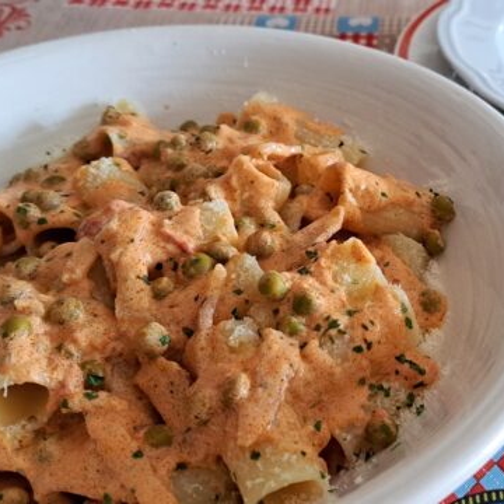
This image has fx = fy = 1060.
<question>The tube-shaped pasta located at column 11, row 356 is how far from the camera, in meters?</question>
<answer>0.278 metres</answer>
